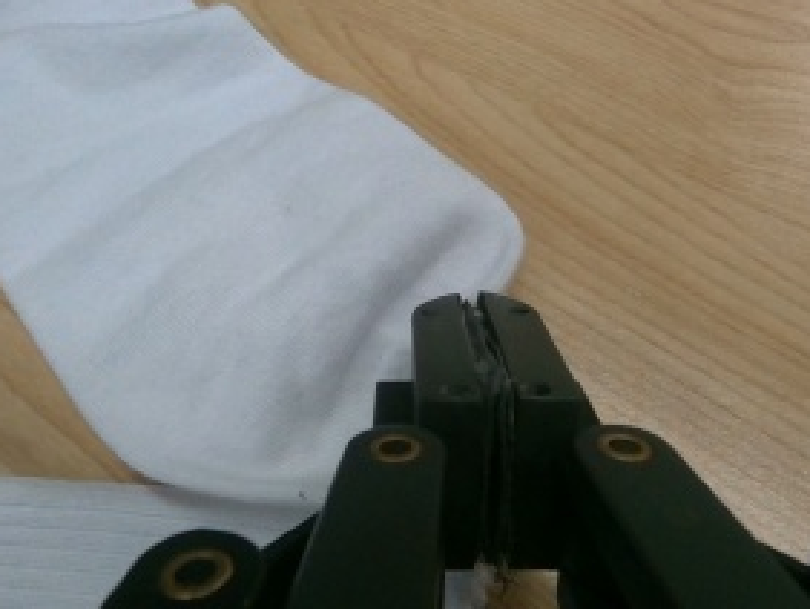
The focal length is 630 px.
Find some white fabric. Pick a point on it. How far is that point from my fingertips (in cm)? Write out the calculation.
Where the fingertips would meet: pixel (464, 346), depth ≈ 11.2 cm
White fabric: pixel (216, 222), depth ≈ 13.7 cm
Forward = object depth − fingertip depth = 13.7 − 11.2 = 2.5 cm
Right of the fingertips ≈ -5.2 cm
Down from the fingertips ≈ -2.6 cm
Distance = √(forward² + right² + down²) = √(2.5² + (-5.2)² + (-2.6)²) = 6.3 cm
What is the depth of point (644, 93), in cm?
14.0
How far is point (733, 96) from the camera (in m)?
0.138
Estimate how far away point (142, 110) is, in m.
0.152
